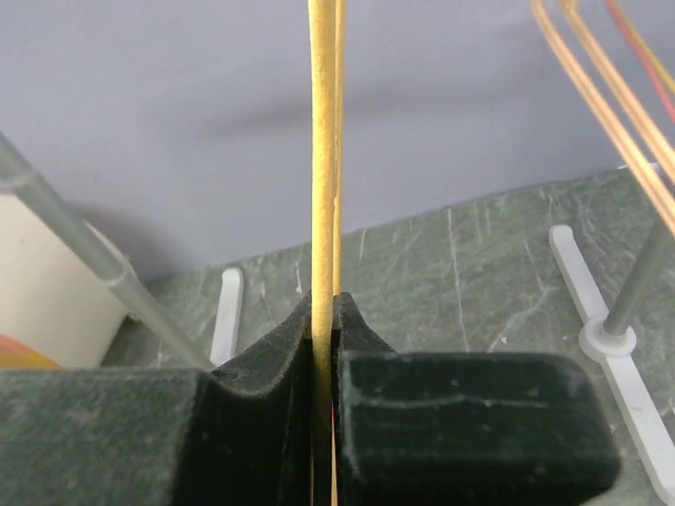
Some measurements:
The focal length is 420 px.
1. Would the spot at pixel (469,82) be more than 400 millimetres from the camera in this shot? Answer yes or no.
yes
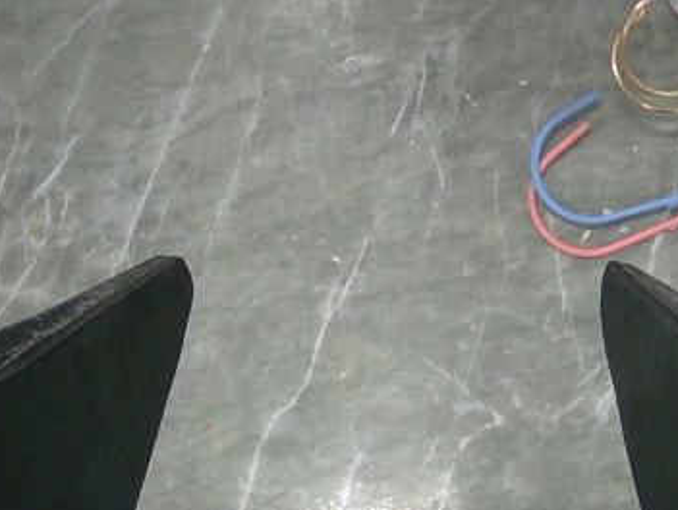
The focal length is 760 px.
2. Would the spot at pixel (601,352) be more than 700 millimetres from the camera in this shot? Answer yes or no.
no
